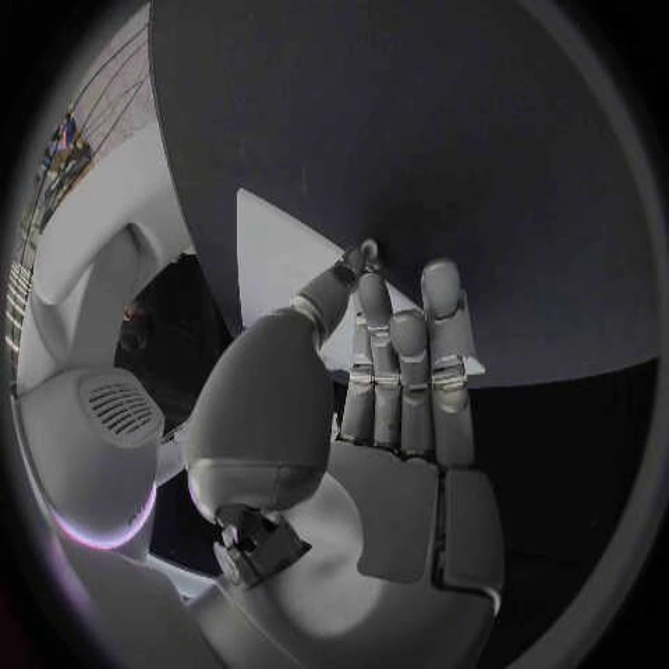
* **depth at pixel (425, 173):** 8.2 centimetres
* **nearer the camera, pixel (205, 225) or pixel (445, 197):** pixel (445, 197)
* **pixel (360, 176) depth value:** 9.6 centimetres
* **farther object (pixel (448, 148) | pixel (484, 279)):** pixel (484, 279)
* **pixel (209, 220) depth from viewpoint:** 15.5 centimetres
* **d(pixel (425, 173), pixel (360, 176)):** 3.8 centimetres
